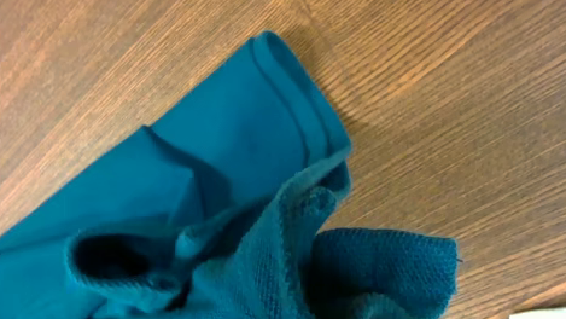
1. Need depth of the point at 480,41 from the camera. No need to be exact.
19 centimeters
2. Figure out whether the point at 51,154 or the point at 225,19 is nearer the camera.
The point at 225,19
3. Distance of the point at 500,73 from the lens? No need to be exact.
19 centimeters
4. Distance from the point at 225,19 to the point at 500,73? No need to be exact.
17 centimeters
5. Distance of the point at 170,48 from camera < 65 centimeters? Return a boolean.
True
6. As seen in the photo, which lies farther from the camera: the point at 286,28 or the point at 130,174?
The point at 130,174
